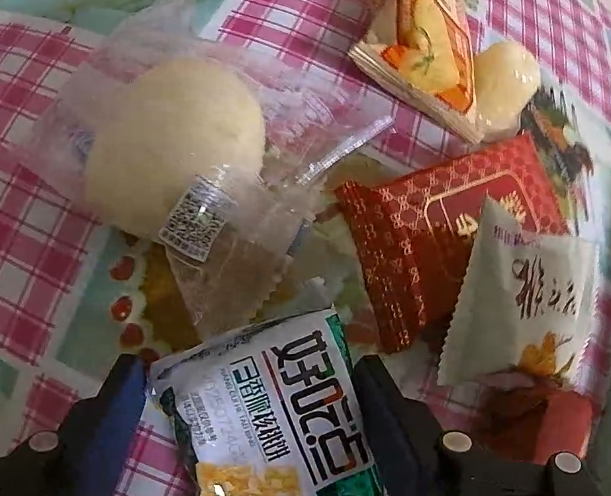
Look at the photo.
So how much further back is point (506, 165) than point (90, 327), then in centimetres?
Answer:
4.5 centimeters.
So how much further back is point (386, 178) than point (189, 141), then in centimetres?
Answer:
6.1 centimeters.
How far from the camera would you say point (3, 325) is in centimetres?
Answer:
10.4 centimeters.
Tell me the distance between point (413, 6) and point (3, 325). (in centimetres)
Answer:
18.1 centimeters.
distance from camera to point (413, 6) in centimetres?
Answer:
12.7 centimeters.
In this picture, how far from the camera is point (50, 166) in centimetres?
Answer:
11.3 centimeters.
